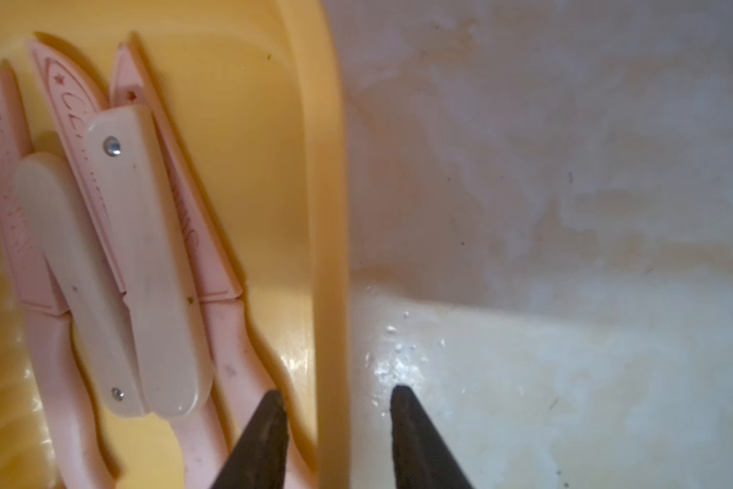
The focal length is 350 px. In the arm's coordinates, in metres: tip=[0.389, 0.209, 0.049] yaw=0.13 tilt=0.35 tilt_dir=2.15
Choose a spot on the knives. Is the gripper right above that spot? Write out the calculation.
Knives: at (114, 263)
Where the gripper would land: (334, 418)
Error right in the picture ≈ -0.092 m
Error up in the picture ≈ 0.028 m
Picture right, in the arm's axes = (cos(yaw), sin(yaw)) = (cos(0.13), sin(0.13)) = (0.992, 0.130)
Picture up, in the arm's axes = (-sin(yaw), cos(yaw)) = (-0.130, 0.992)
Move = error right × picture right + error up × picture up = -0.092 × (0.992, 0.130) + 0.028 × (-0.130, 0.992) = (-0.095, 0.016) m
New position = tip + move = (0.389, 0.209) + (-0.095, 0.016) = (0.294, 0.225) m
Length of the move = √((-0.095)² + 0.016²) = 0.096 m
Lined up (within 0.02 m)? 0.096 ≥ 0.02, so no
